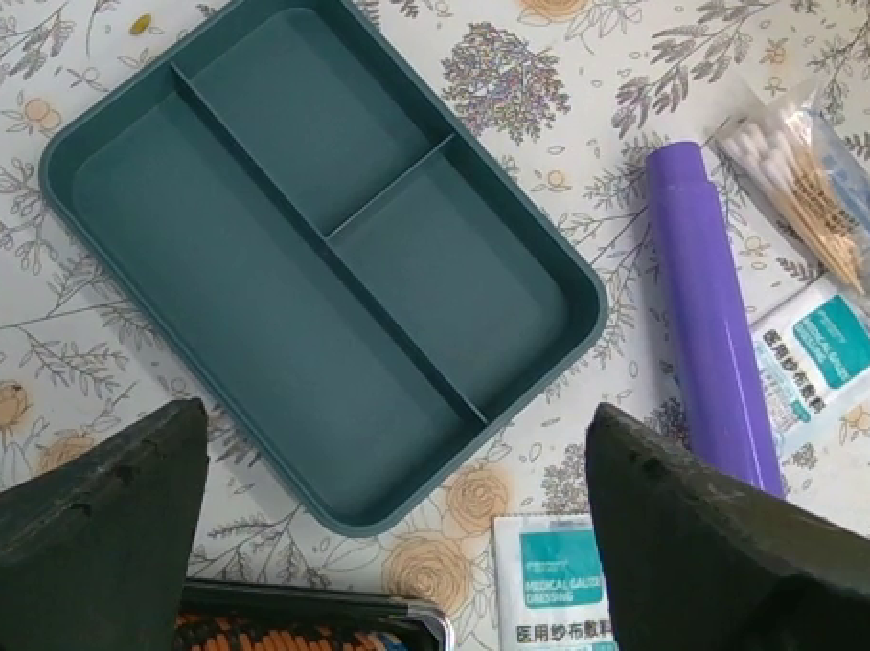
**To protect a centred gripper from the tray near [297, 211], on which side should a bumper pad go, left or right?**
Left

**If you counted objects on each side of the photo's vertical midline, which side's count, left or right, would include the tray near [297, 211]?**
Left

